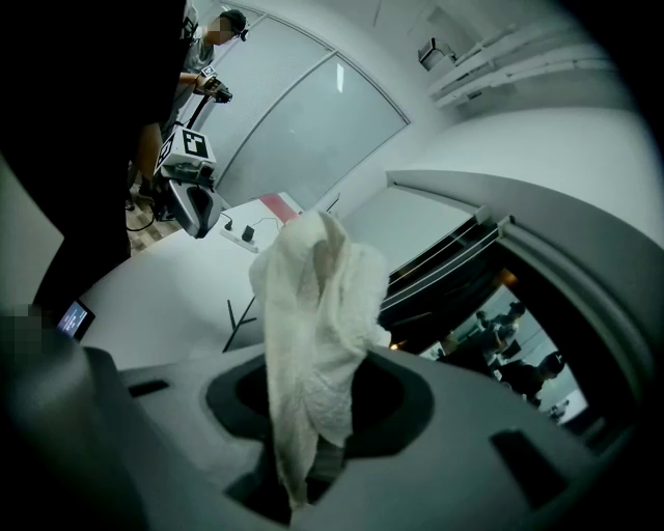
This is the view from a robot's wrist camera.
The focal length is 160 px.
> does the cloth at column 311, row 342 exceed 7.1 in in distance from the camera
nope
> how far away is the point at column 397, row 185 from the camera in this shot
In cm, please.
141.3 cm
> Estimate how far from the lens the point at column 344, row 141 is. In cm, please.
141.8 cm
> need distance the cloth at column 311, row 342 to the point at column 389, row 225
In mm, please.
1043 mm
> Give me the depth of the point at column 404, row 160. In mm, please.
1408 mm
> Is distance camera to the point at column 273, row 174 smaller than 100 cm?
nope
